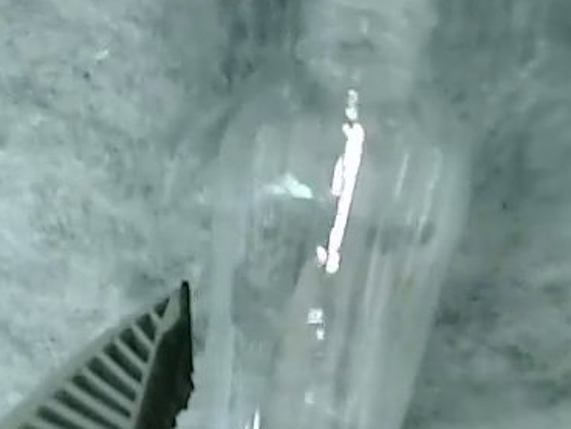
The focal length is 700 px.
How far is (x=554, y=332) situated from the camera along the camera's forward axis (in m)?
0.168

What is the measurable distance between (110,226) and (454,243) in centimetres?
7.4

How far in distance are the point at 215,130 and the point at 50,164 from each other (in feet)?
0.112

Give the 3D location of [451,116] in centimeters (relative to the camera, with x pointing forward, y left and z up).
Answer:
(13.8, -3.2, 1.9)

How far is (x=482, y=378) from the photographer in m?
0.176

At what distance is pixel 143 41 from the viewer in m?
0.127

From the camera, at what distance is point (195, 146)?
0.455 feet

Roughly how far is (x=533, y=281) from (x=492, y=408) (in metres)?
0.040

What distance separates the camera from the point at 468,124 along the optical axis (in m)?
0.140

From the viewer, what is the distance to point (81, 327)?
0.163m

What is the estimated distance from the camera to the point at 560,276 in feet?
0.524

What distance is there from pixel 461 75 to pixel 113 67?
65 millimetres

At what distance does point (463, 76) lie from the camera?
13.4 cm

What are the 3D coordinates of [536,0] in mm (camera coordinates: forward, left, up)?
(126, -44, 37)

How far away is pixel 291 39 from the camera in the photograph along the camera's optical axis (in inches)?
5.05

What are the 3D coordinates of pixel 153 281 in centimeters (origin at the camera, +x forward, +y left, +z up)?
(15.5, 2.9, -1.5)

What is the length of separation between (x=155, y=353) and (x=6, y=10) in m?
0.066

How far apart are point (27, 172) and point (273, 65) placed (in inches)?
2.13
